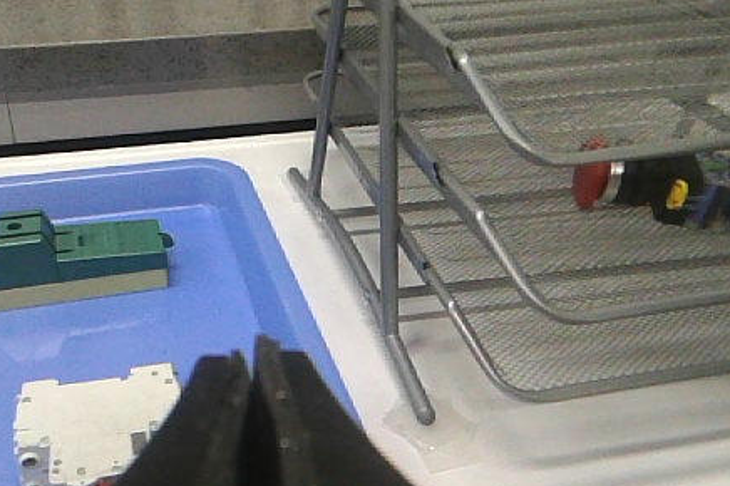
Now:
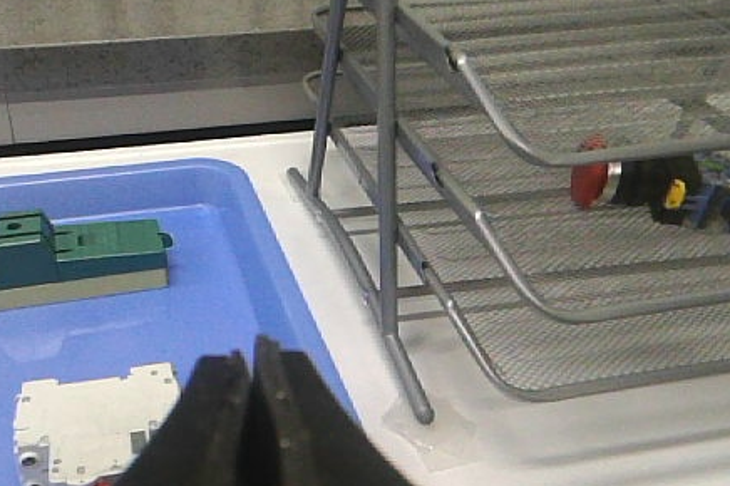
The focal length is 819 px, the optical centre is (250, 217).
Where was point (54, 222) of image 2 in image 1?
[54, 222]
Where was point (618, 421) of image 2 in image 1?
[620, 422]
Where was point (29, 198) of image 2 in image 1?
[29, 198]
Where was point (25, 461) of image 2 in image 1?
[26, 462]
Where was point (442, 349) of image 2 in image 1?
[443, 349]
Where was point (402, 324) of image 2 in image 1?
[403, 324]
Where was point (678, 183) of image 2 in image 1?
[680, 183]
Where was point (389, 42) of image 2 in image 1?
[390, 42]
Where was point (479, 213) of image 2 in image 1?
[481, 213]
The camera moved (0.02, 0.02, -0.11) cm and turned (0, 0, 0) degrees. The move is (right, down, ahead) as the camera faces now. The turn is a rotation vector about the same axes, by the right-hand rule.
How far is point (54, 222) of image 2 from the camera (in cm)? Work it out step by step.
In image 1: (54, 222)
Lens distortion: small
Without the rotation = (54, 222) rotated by (0, 0, 0) degrees = (54, 222)
Parallax in x = 54 - 54 = 0 px, too small to triangulate
Depth ≈ 60.3 cm
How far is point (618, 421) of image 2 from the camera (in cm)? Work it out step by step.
In image 1: (620, 422)
Lens distortion: small
Without the rotation = (620, 422) rotated by (0, 0, 0) degrees = (620, 422)
Parallax in x = 620 - 618 = 2 px, too small to triangulate
Depth ≈ 42.9 cm
